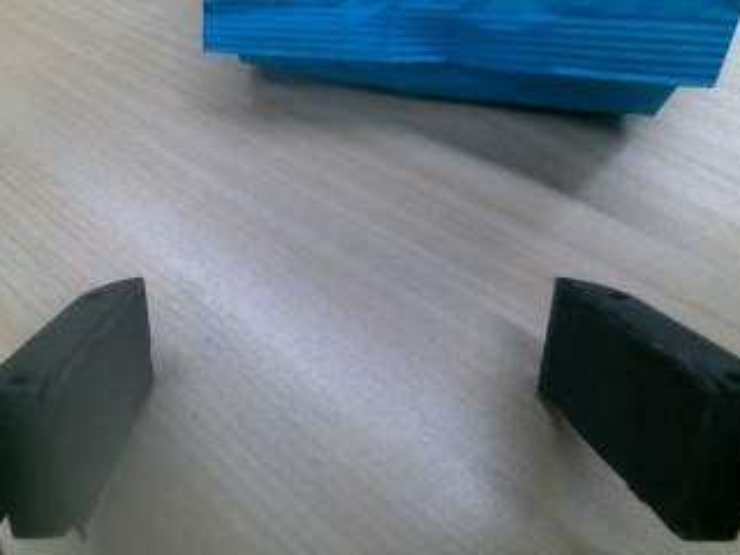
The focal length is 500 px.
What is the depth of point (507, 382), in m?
0.102
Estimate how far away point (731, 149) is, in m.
0.131
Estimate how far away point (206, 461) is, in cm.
9.6
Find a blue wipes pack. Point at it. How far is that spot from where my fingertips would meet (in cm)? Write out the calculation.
Where the fingertips would meet: at (341, 306), depth: about 11.2 cm
Blue wipes pack: at (570, 54), depth: about 10.5 cm
Forward = object depth - fingertip depth = 10.5 - 11.2 = -0.7 cm
Right of the fingertips: about 4.8 cm
Down from the fingertips: about -5.3 cm
Distance = sqrt(forward^2 + right^2 + down^2) = sqrt((-0.7)^2 + 4.8^2 + (-5.3)^2) = 7.2 cm
